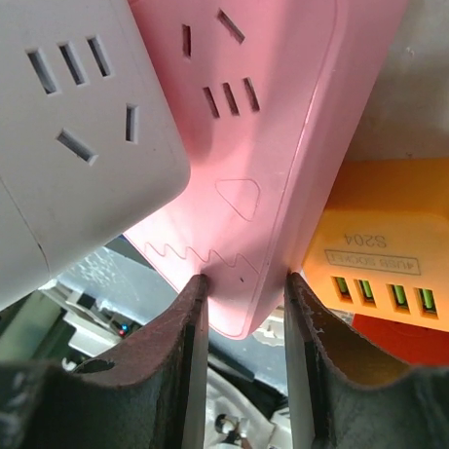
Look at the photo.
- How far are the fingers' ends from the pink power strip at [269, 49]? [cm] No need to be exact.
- 9 cm
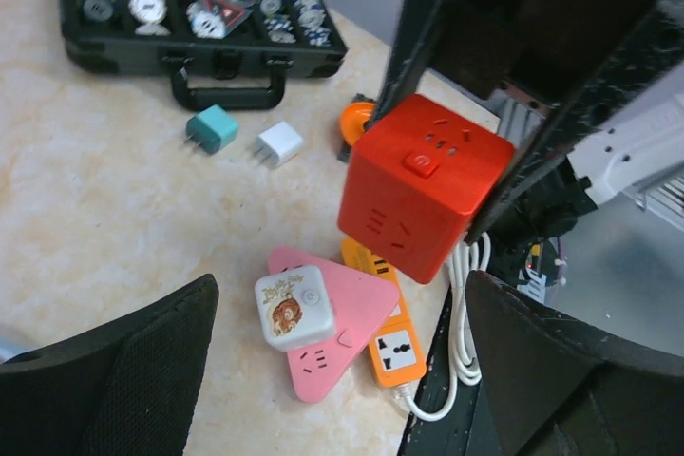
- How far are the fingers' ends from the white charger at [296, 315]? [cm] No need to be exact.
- 19 cm
